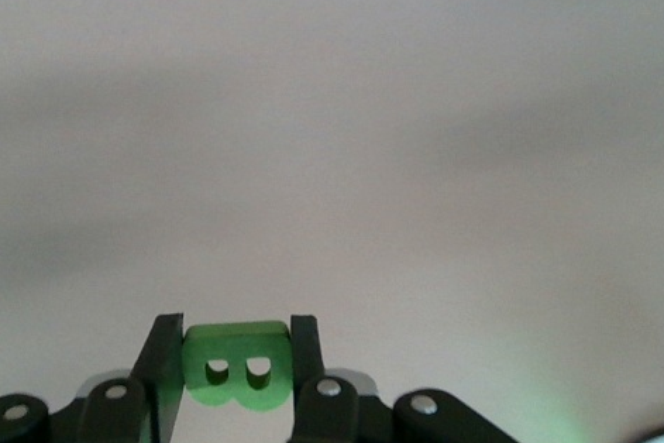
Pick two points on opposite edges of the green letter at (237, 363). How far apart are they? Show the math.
Physical span ≈ 2.2 cm
Endpoints: (237, 323), (237, 402)
Apparent span = 402 - 323 = 79 px
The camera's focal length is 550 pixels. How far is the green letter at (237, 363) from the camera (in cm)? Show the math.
Distance from the camera = focal length × physical span / apparent span = 550 × 2.2 / 79 = 15.3 cm
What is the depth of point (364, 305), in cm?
40.8
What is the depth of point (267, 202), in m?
0.376
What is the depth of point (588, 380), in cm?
44.5
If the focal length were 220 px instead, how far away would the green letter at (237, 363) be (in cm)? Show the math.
Distance from the camera = focal length × physical span / apparent span = 220 × 2.2 / 79 = 6.1 cm
